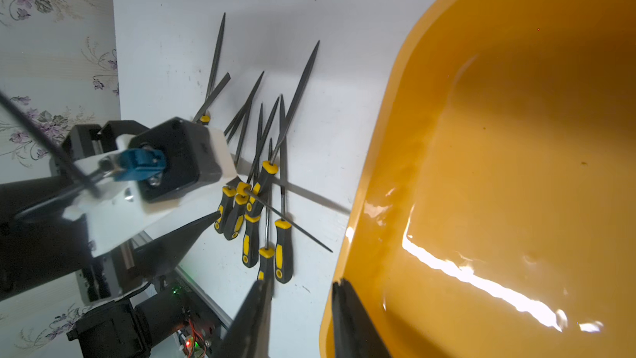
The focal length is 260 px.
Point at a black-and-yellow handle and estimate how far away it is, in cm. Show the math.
Pixel: (285, 258)
Edge pixels: (283, 219), (283, 283)
Size in the image = 283 − 219 = 64 px
Actual size ≈ 6.1 cm
Distance = focal length × actual size ÷ size in the image = 260 × 6.1 ÷ 64 = 24.8 cm
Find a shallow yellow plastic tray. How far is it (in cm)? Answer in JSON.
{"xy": [501, 258], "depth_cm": 15.6}
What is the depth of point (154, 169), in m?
0.118
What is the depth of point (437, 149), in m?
0.169
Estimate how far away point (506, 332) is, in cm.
15.9
